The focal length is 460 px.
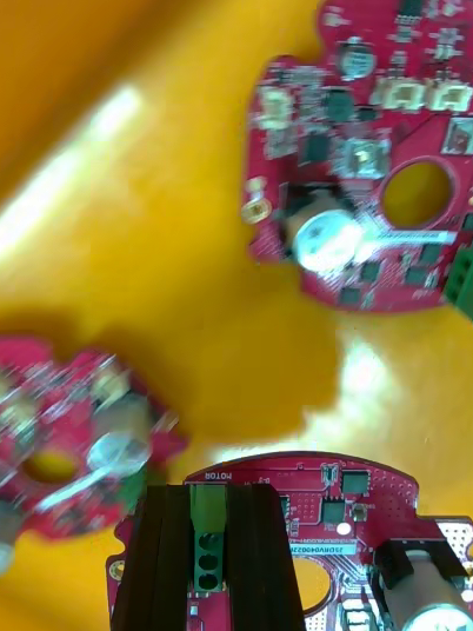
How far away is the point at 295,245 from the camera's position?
107 millimetres

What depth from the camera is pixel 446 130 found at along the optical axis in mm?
110

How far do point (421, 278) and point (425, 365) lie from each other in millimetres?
33

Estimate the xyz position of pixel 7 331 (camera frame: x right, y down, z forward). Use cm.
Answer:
(-6.7, 0.5, 13.2)

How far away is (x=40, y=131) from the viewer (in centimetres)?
10.9

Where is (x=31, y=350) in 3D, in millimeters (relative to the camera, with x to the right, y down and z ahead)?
(-55, 9, 122)

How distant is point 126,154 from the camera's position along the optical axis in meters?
0.114

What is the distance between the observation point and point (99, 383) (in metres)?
0.126

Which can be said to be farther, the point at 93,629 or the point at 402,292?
the point at 93,629

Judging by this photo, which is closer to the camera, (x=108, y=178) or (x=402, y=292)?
(x=108, y=178)

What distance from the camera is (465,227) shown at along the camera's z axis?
0.126 meters

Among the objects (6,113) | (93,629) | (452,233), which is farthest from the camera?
(93,629)

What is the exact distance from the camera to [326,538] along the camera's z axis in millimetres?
121

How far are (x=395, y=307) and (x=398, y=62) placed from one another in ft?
0.222

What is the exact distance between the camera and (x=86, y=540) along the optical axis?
17.5cm

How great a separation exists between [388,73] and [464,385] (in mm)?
104

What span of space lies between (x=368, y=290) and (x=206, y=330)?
1.92 inches
